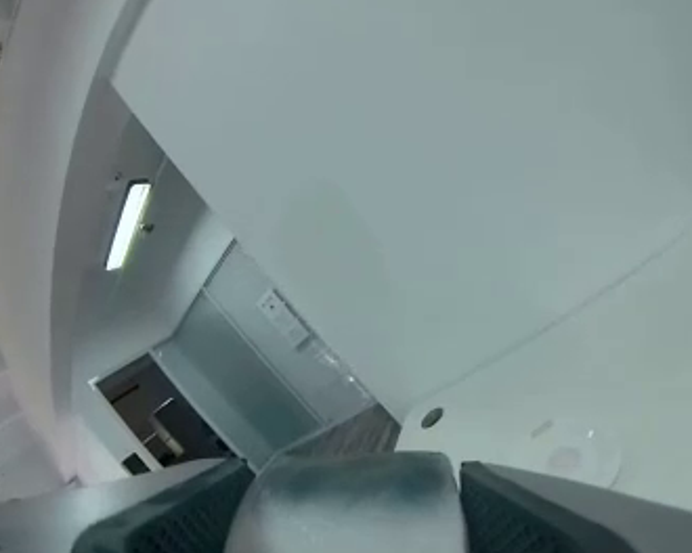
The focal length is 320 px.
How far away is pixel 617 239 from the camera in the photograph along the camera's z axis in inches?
20.48

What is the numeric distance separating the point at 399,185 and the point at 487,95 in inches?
10.05

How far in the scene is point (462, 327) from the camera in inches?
27.35

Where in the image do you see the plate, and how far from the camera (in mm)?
(575,453), 306 mm

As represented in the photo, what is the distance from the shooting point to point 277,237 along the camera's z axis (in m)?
0.811

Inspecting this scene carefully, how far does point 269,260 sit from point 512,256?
59.4cm

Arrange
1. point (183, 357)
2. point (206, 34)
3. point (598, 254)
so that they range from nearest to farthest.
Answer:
point (598, 254), point (206, 34), point (183, 357)

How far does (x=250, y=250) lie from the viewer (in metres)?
0.843

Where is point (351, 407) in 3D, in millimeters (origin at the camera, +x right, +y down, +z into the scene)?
(65, 1725, 3915)

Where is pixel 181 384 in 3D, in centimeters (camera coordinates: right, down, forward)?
(-262.3, 166.5, 448.2)

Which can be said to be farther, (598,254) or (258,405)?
(258,405)

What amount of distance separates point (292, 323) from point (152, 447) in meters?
2.576

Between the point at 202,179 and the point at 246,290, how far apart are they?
331.5 centimetres

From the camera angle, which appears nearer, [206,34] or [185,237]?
[206,34]

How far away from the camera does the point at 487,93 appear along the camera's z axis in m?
0.549

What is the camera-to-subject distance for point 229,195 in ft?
2.731

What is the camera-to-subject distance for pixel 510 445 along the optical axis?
0.411 metres

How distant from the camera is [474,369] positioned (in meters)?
0.704
